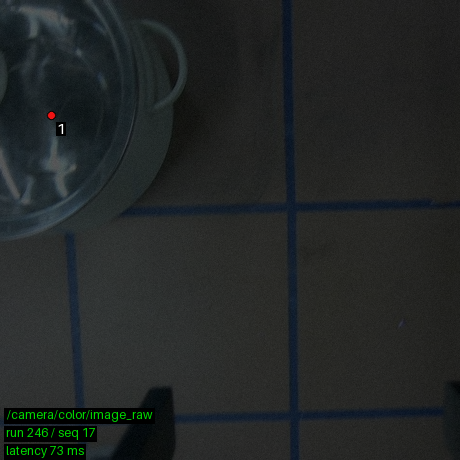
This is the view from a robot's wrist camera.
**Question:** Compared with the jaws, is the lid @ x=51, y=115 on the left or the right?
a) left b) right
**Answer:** a) left

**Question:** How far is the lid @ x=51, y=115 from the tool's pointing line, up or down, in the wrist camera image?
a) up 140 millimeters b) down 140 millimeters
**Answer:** a) up 140 millimeters

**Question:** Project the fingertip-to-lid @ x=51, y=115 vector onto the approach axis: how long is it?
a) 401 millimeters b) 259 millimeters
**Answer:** b) 259 millimeters

